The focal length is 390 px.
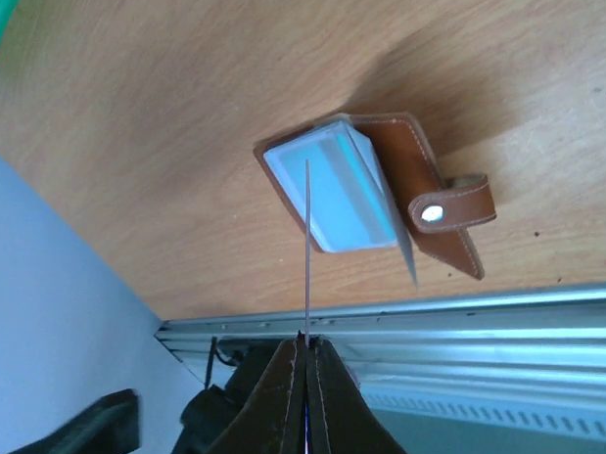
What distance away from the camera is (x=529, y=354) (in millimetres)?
292

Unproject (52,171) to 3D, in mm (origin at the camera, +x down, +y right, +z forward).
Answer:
(-72, -326, 496)

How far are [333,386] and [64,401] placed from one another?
0.708 metres

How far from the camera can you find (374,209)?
0.256 metres

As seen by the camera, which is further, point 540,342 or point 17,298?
point 17,298

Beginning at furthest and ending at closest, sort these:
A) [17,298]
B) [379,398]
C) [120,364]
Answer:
[120,364] → [17,298] → [379,398]

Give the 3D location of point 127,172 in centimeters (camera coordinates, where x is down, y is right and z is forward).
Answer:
(-5.8, -18.6, 40.5)

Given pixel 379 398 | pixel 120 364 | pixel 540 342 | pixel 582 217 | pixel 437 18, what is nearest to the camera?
pixel 437 18

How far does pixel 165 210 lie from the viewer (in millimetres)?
416

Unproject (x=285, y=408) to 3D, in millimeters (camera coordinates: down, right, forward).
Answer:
(29, -3, 62)

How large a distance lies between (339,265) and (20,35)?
35.6 cm

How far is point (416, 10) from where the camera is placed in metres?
0.182

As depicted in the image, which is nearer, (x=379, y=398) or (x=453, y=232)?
(x=453, y=232)

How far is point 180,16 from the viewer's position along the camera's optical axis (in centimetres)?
24.8

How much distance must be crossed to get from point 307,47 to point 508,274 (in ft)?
0.633

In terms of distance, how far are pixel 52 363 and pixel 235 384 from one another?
1.132ft

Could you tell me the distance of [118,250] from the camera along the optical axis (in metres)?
0.556

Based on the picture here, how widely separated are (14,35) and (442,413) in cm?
55.6

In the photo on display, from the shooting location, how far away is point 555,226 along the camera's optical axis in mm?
217

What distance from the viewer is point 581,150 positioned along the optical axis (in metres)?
0.186

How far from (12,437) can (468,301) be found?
0.656m

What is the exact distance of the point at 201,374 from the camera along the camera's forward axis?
0.741 metres

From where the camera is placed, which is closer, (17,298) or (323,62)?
(323,62)
